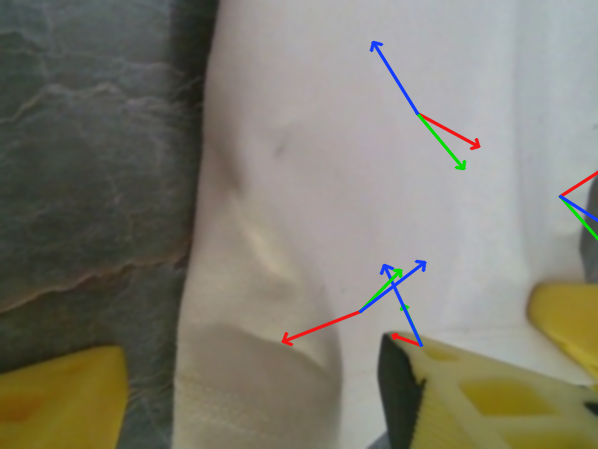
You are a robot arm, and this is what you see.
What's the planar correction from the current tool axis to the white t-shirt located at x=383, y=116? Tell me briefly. Correction is 1.4 inches right and 1.6 inches up.
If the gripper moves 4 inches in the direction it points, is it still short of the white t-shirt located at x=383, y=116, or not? no
